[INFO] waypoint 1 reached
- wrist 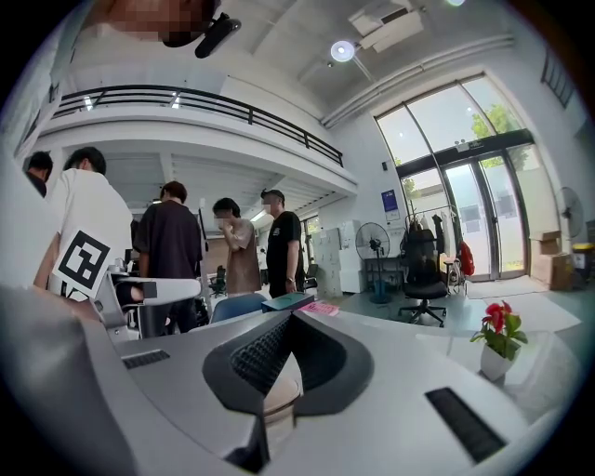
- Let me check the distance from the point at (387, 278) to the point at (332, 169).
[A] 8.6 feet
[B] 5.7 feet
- A
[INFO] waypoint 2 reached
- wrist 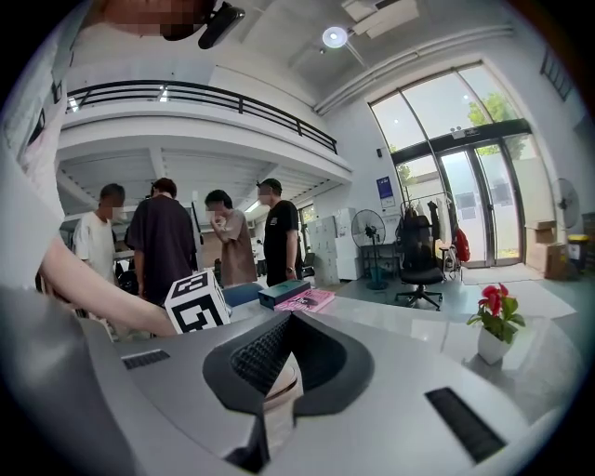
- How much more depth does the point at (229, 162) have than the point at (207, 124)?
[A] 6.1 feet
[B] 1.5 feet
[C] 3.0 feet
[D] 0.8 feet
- C
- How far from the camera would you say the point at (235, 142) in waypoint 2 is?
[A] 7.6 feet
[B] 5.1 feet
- B
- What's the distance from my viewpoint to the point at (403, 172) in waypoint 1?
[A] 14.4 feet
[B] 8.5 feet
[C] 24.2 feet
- B
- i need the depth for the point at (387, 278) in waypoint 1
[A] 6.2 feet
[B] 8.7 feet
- B
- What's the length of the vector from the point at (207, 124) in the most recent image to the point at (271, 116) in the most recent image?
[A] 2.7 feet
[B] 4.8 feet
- B
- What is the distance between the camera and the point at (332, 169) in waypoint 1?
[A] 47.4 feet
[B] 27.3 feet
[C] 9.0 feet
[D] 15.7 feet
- C
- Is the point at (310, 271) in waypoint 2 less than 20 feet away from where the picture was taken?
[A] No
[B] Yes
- B
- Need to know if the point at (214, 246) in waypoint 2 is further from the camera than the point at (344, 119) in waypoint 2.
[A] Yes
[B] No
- A
